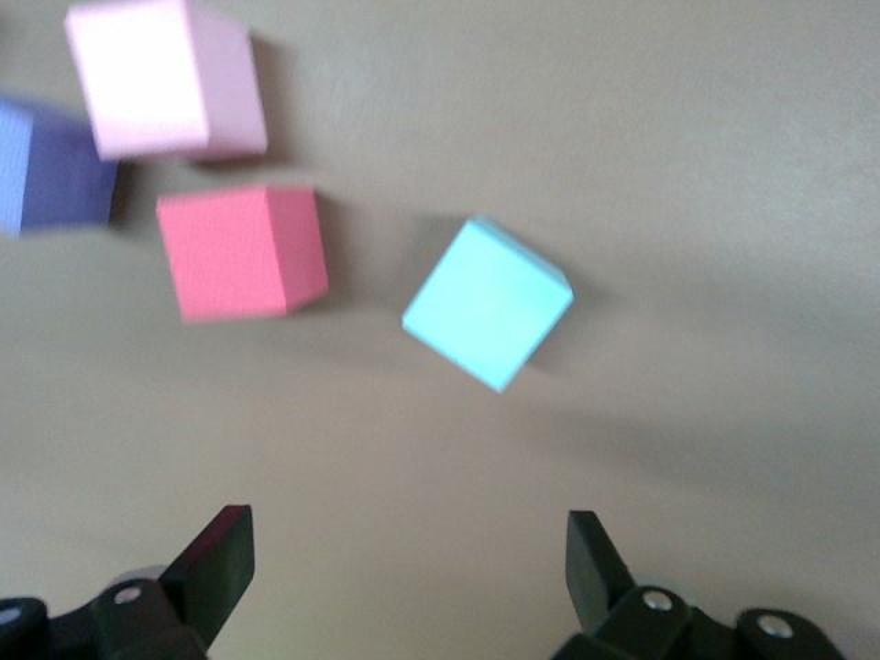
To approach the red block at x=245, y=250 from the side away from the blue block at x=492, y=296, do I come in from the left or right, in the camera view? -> left
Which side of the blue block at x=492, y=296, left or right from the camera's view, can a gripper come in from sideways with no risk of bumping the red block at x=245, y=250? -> right
